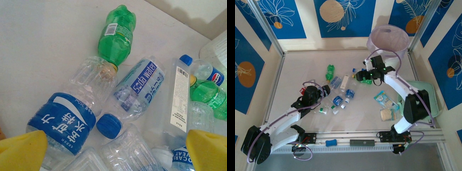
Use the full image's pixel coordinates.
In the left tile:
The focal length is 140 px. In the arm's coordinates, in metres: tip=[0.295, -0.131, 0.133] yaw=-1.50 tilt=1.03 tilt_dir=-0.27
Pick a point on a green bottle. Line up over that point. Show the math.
Green bottle: pixel (117, 36)
Spot straight below the gripper: (84, 146)
Error right in the image ≈ 0.035 m
Error up in the image ≈ 0.167 m
Image right, in the arm's axes = (cos(yaw), sin(yaw)) = (cos(-1.50), sin(-1.50)) = (0.071, -0.997)
Image up, in the arm's axes = (-sin(yaw), cos(yaw)) = (0.997, 0.071)
Move = error right * image right + error up * image up = 0.035 * (0.071, -0.997) + 0.167 * (0.997, 0.071) = (0.169, -0.023) m
Target = tip + move = (0.295, -0.131) + (0.169, -0.023) = (0.464, -0.154) m
Length of the move = sqrt(0.169^2 + (-0.023)^2) = 0.171 m
Lined up before the move (within 0.02 m)? 0.171 >= 0.02, so no
